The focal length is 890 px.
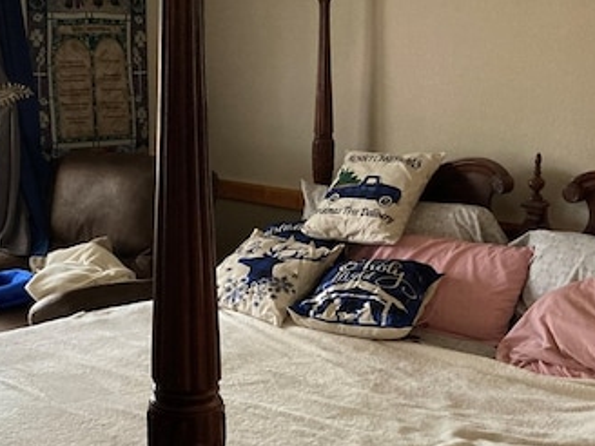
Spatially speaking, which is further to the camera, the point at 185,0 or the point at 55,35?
the point at 55,35

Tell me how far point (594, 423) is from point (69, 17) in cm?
302

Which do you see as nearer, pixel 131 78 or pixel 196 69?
pixel 196 69

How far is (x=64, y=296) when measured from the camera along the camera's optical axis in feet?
10.2

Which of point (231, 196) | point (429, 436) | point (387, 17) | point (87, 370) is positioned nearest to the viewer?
point (429, 436)

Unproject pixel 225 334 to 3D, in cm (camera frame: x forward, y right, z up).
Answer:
(266, -22, -34)

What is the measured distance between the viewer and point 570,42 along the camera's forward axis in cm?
303

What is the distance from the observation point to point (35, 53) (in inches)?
157

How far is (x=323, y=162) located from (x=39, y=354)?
156 centimetres

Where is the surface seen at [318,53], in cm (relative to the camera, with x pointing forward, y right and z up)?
(374, 8, 69)

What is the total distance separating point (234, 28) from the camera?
4.22m

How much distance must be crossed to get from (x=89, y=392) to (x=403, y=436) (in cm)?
77

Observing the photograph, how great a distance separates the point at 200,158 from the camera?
36.7 inches

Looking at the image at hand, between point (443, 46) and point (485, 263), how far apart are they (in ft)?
3.33

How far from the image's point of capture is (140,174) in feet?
12.3

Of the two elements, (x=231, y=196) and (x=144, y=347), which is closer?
(x=144, y=347)

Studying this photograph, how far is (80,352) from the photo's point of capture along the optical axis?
2.48 metres

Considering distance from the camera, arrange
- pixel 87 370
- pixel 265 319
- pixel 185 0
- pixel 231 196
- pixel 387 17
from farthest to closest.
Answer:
pixel 231 196 > pixel 387 17 > pixel 265 319 > pixel 87 370 > pixel 185 0

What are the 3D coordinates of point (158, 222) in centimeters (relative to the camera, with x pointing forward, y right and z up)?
(92, -15, 0)

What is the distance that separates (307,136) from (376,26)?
0.59 meters

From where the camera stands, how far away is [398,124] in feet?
11.7

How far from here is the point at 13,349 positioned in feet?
8.19

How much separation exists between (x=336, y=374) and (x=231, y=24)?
2344 mm
